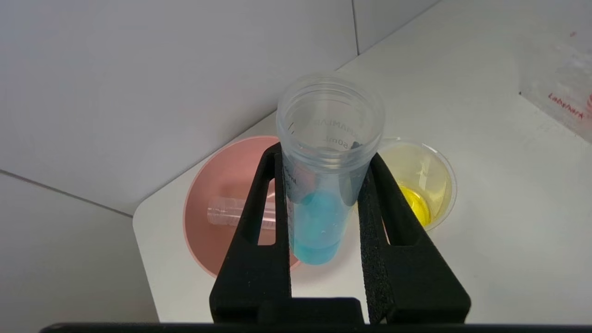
<question>Estimate how far point (147,212) lies from point (169,41) in the physical scene. (in millimeters)</question>
<answer>244 mm.</answer>
<question>Any idea how far point (579,131) is from point (505,164)? (in millimeters)</question>
<answer>77 mm.</answer>
<question>How far off is point (169,41) from whoever took this picture? (in millimeters)</question>
<answer>273 mm.</answer>
<question>Compared with point (83,243), is point (579,131) closer to the camera?</question>
<answer>Yes.</answer>
<question>What's the spatial distance between point (83,243) and point (339,196)? (in millimeters)</question>
<answer>452 mm.</answer>
<question>Say the depth of point (505,164). (in millimeters)</question>
<answer>320 mm.</answer>
<question>Which sits closer to the camera, point (552,287) or point (147,212), in this frame?</question>
<answer>Point (552,287).</answer>
